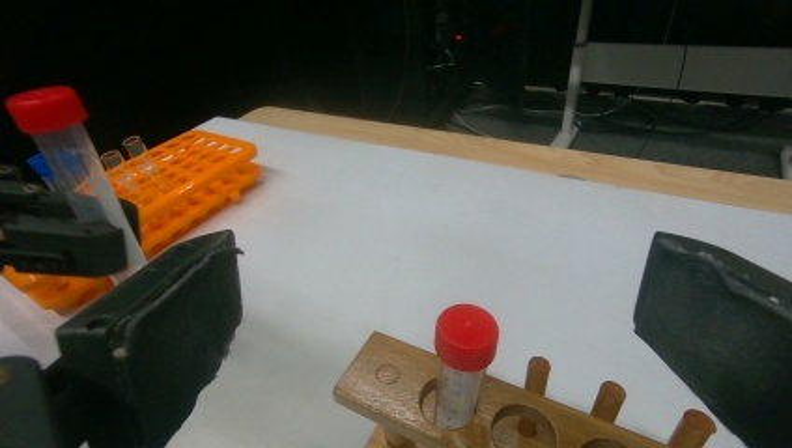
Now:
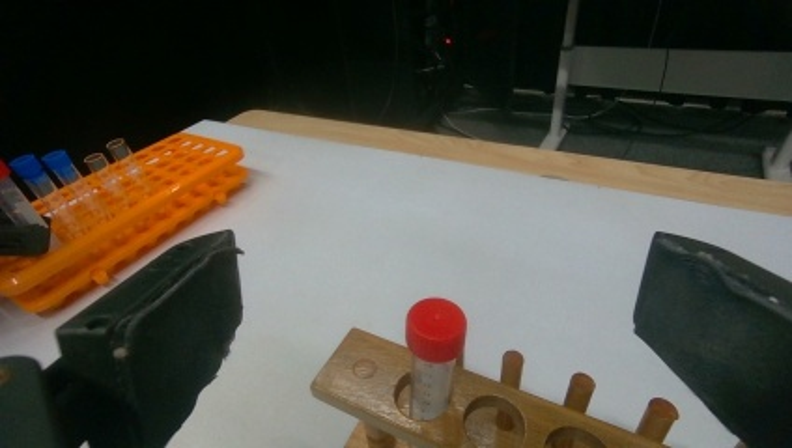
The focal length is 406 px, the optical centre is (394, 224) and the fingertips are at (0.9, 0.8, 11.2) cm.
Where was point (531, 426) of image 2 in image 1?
[562, 437]
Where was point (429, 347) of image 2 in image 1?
[460, 355]
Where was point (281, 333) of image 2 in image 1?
[295, 333]
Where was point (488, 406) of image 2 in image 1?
[515, 414]
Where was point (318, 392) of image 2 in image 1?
[340, 398]
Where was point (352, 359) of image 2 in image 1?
[374, 364]
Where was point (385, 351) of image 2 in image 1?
[409, 357]
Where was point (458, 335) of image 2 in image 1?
[490, 343]
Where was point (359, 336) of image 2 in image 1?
[381, 340]
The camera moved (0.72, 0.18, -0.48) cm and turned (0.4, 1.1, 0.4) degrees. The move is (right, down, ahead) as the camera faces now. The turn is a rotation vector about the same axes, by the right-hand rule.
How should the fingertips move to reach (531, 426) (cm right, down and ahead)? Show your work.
Same point in image 1: (562, 437)
Lens distortion: small
With the camera's turn undone = (562, 437) rotated by (-0.4, -1.1, -0.4) degrees = (555, 438)
Shift in x = 555 - 531 = 24 px
Pixels from centre = 555 - 394 = 161 px
Depth = (focal length * move right - pixels from centre * move ahead) / shift = (406 * 0.72 - 161 * (-0.48)) / 24 = (292.32 - (-77.28)) / 24 = 369.6 / 24 = 15.4 cm
Right of the camera = (x - centre x) * depth / focal length = (531 - 394) * 15.4 / 406 = 5.2 cm
Down from the camera = (y - centre y) * depth / focal length = (426 - 224) * 15.4 / 406 = 7.7 cm
From the fingertips = (right, down, depth) - fingertips = (5.2, 7.7, 15.4) - (0.9, 0.8, 11.2) = (4.3, 6.9, 4.2) cm
Between the fingers? no
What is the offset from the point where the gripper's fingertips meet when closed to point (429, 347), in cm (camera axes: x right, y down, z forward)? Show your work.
Same point in image 1: (460, 355)
Lens distortion: small
With the camera's turn undone = (460, 355) rotated by (-0.4, -1.1, -0.4) degrees = (453, 357)
Shift in x = 453 - 429 = 24 px
Pixels from centre = 453 - 394 = 59 px
Depth = (focal length * move right - pixels from centre * move ahead) / shift = (406 * 0.72 - 59 * (-0.48)) / 24 = (292.32 - (-28.32)) / 24 = 320.64 / 24 = 13.4 cm
Right of the camera = (x - centre x) * depth / focal length = (429 - 394) * 13.4 / 406 = 1.2 cm
Down from the camera = (y - centre y) * depth / focal length = (347 - 224) * 13.4 / 406 = 4.1 cm
From the fingertips = (right, down, depth) - fingertips = (1.2, 4.1, 13.4) - (0.9, 0.8, 11.2) = (0.3, 3.3, 2.2) cm
Between the fingers? no
